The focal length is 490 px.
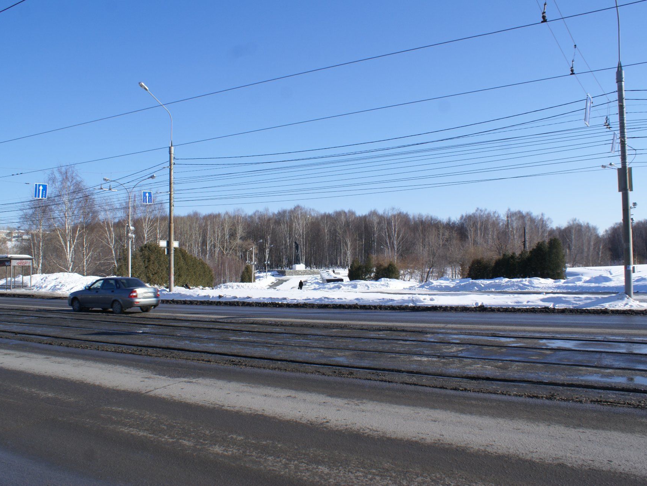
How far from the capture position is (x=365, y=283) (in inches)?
1892

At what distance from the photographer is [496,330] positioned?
13.3m

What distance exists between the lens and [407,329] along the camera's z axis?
44.9 ft

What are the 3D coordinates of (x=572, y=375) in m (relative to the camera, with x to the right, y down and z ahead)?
(3.94, 2.09, 7.82)

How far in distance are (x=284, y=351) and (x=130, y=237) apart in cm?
2700

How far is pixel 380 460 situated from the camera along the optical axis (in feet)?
15.2

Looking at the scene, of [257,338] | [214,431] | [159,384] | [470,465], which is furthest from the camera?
[257,338]

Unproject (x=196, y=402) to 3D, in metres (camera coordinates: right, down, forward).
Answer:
(-1.73, 2.17, 6.63)

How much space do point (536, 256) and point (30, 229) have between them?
56.5 meters

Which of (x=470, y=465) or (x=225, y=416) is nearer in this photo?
(x=470, y=465)

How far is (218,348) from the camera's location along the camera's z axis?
424 inches

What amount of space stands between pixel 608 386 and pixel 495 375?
60.9 inches

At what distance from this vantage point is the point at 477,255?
6146 cm

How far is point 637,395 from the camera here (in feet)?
21.8

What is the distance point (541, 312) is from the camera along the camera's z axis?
19.3 meters

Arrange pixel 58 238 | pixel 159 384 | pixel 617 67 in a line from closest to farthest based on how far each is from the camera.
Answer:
pixel 159 384, pixel 617 67, pixel 58 238

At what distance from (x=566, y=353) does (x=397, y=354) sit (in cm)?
329

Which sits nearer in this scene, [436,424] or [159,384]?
[436,424]

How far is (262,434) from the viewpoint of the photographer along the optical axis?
17.7 ft

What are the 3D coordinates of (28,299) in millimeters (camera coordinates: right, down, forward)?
(-19604, 3752, 32022)

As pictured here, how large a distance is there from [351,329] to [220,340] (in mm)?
3817

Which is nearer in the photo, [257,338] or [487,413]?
[487,413]

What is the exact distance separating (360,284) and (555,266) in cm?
1835
